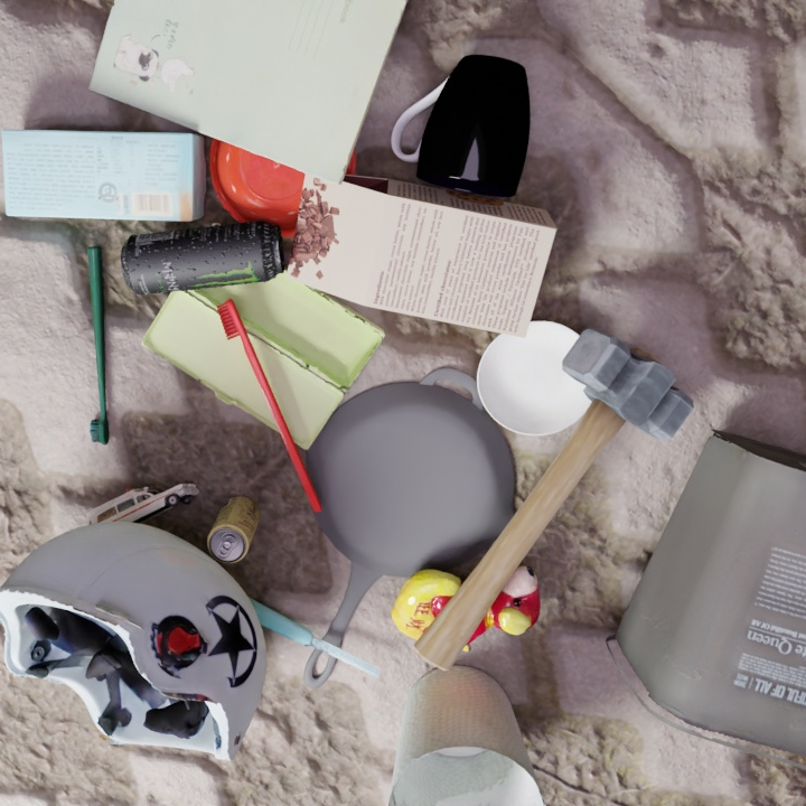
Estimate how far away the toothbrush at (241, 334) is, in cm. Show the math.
Edge pixels: (222, 302), (320, 511)
Physical size parallel to the image plane ≈ 21.0 cm
Size in pixels = √((320 − 222)² + (511 − 302)²) = 231 px
Focal length ≈ 1030 px
Depth = focal length × physical size / size in pixels = 1030 × 21.0 / 231 = 93.6 cm
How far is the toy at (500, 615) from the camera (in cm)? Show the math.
Edge pixels: (391, 612), (540, 606)
Physical size parallel to the image plane ≈ 13.9 cm
Size in pixels = √((540 − 391)² + (612 − 606)²) = 149 px
Depth = focal length × physical size / size in pixels = 1030 × 13.9 / 149 = 96.1 cm
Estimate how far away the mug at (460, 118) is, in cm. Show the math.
Edge pixels: (473, 54), (472, 194)
Physical size parallel to the image plane ≈ 11.5 cm
Size in pixels = √((473 − 472)² + (194 − 54)²) = 140 px
Depth = focal length × physical size / size in pixels = 1030 × 11.5 / 140 = 84.6 cm
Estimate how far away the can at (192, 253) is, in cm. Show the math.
Edge pixels: (121, 267), (283, 248)
Physical size parallel to the image plane ≈ 14.1 cm
Size in pixels = √((283 − 121)² + (267 − 248)²) = 163 px
Depth = focal length × physical size / size in pixels = 1030 × 14.1 / 163 = 89.1 cm
